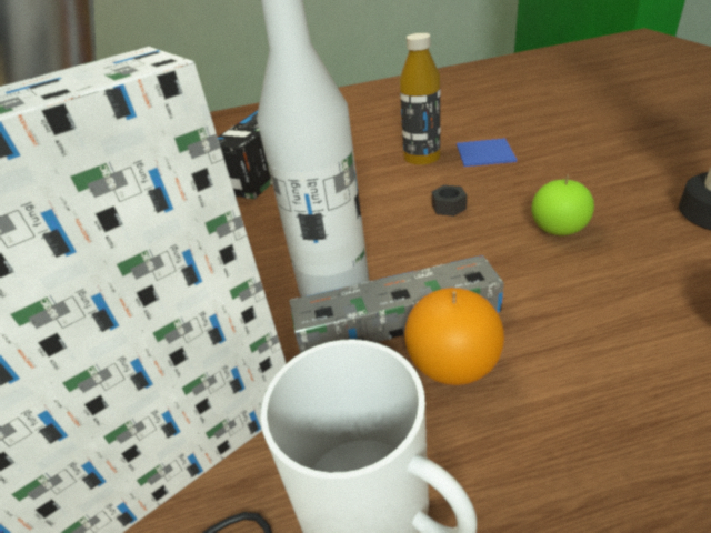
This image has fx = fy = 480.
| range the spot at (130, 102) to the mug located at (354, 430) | 25.5 centimetres |
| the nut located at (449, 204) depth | 58.0 centimetres |
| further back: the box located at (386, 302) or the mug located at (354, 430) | the box |
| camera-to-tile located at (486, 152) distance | 70.3 centimetres |
